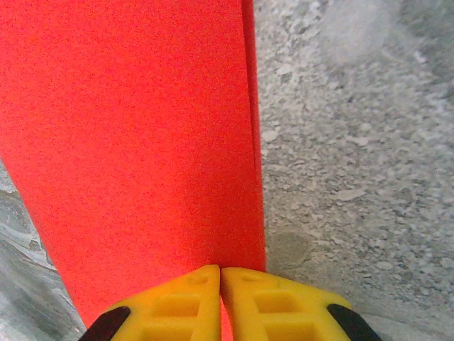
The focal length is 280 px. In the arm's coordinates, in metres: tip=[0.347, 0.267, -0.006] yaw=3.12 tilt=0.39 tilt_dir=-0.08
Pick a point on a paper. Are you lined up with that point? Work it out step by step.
Paper: at (142, 142)
Where the gripper would land: (231, 275)
Offset right in the image ≈ -0.024 m
Offset up in the image ≈ 0.046 m
Image right, in the arm's axes = (cos(yaw), sin(yaw)) = (cos(3.12), sin(3.12)) = (-1.000, 0.022)
Image up, in the arm's axes = (-sin(yaw), cos(yaw)) = (-0.022, -1.000)
Move = offset right × image right + offset up × image up = -0.024 × (-1.000, 0.022) + 0.046 × (-0.022, -1.000) = (0.023, -0.047) m
Target = tip + move = (0.347, 0.267) + (0.023, -0.047) = (0.370, 0.220) m
Distance to move = √(0.023² + (-0.047)²) = 0.052 m
Lined up (within 0.02 m)? 0.052 ≥ 0.02, so no
